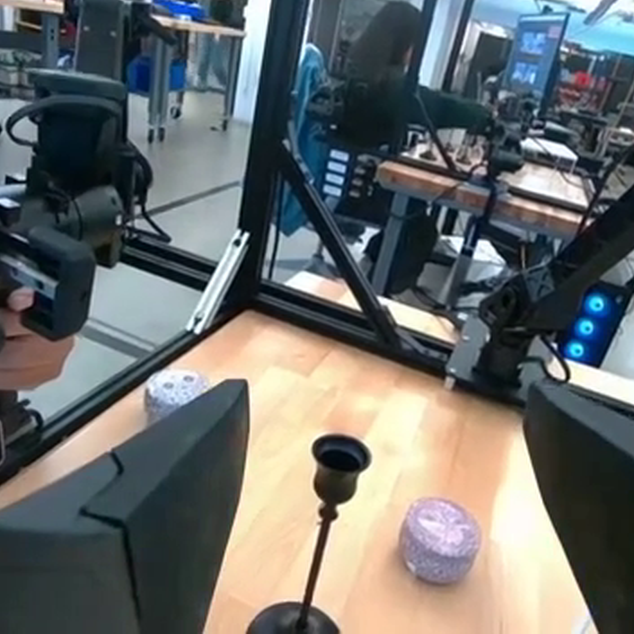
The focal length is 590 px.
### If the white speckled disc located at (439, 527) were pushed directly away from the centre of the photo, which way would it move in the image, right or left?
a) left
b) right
b

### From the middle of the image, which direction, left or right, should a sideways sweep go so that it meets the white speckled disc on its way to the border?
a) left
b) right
b

